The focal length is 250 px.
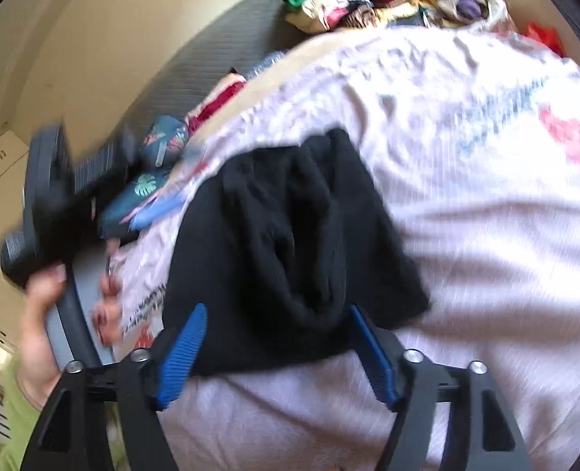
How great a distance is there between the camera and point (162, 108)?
5.362 feet

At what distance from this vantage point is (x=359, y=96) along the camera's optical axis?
1.004ft

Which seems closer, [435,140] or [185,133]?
[435,140]

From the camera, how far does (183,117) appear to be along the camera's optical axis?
66.71 inches

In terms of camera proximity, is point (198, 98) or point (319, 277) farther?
point (198, 98)

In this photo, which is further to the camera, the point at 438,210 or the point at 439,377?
the point at 438,210

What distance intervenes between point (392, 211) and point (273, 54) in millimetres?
1809

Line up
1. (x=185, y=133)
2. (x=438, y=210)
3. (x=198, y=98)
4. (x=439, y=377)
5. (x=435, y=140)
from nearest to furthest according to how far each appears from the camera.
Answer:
1. (x=439, y=377)
2. (x=438, y=210)
3. (x=435, y=140)
4. (x=185, y=133)
5. (x=198, y=98)

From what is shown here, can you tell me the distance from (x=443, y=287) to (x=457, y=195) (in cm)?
7.0

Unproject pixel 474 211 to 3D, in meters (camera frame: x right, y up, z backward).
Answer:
(0.118, 0.016, -0.124)

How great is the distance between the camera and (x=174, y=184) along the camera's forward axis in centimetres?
59.9

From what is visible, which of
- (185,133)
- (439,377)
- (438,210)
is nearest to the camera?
(439,377)

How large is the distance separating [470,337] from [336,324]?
0.075 metres

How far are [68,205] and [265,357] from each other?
16.7 centimetres

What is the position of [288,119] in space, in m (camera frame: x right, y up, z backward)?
(-0.001, 0.223, -0.436)

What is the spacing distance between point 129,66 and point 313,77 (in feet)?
6.956

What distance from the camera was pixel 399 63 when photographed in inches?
12.72

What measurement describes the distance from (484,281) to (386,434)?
93 millimetres

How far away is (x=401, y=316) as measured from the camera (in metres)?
0.118

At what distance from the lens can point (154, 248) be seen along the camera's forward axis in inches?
19.26

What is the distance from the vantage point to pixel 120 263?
0.638 m

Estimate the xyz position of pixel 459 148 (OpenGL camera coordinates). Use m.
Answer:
(0.143, 0.074, -0.161)

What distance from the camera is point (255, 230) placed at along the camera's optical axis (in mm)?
158
